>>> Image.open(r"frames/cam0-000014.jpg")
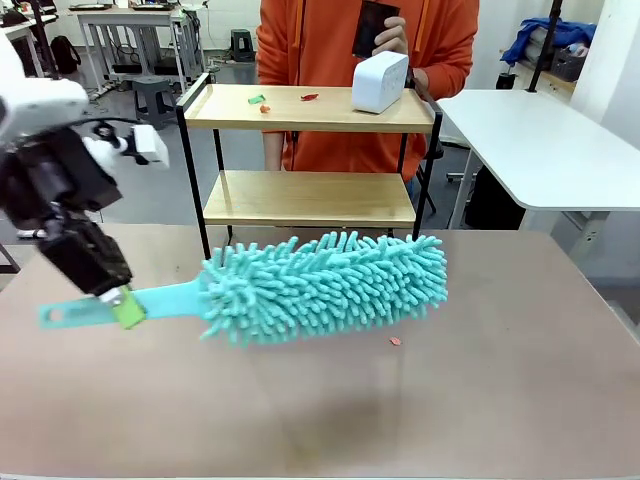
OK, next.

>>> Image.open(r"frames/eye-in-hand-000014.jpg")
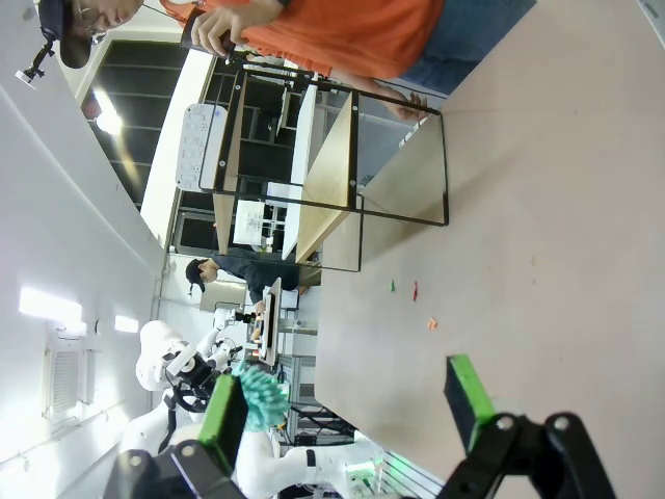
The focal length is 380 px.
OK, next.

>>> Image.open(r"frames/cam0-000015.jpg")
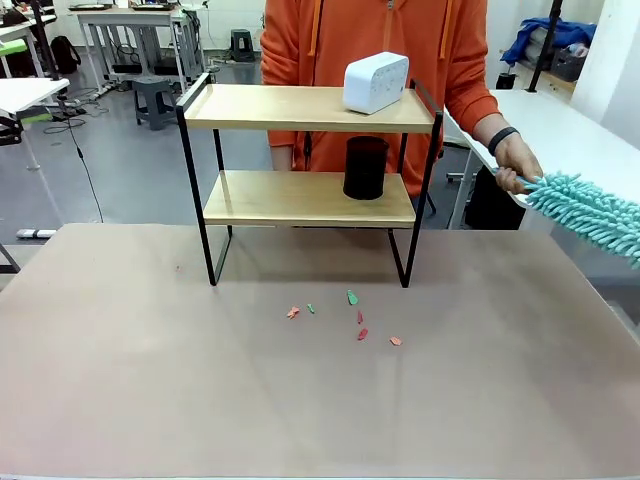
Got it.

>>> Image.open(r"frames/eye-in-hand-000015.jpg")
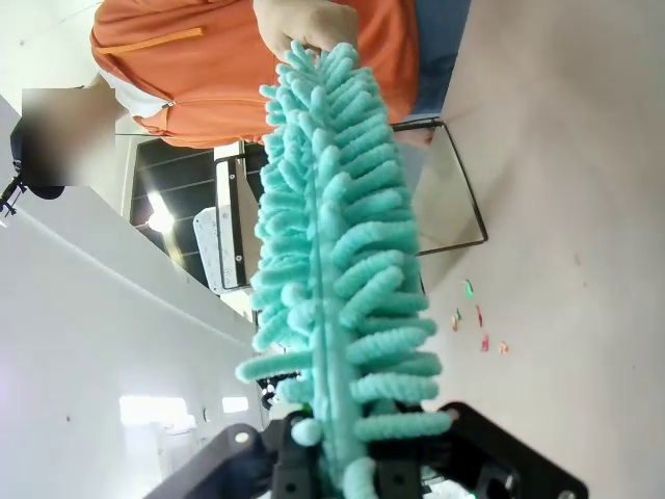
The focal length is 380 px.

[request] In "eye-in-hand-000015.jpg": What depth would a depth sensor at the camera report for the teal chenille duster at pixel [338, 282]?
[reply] Approx. 0.11 m
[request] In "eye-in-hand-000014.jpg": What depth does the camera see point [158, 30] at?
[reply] Approx. 5.01 m
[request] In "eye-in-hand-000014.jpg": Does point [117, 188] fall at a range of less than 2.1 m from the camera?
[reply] Nope
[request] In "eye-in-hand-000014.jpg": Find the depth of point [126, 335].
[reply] Approx. 4.11 m
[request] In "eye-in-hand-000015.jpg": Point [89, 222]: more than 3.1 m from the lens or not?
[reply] Nope
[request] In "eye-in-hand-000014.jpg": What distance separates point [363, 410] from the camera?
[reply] Approx. 0.78 m
